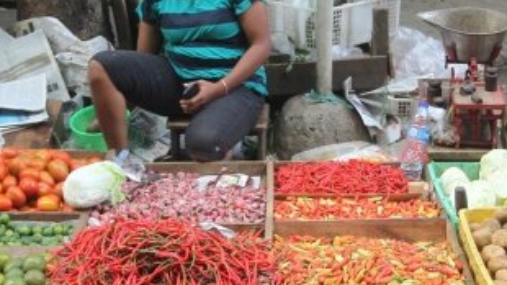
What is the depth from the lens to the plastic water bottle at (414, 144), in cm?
534.8
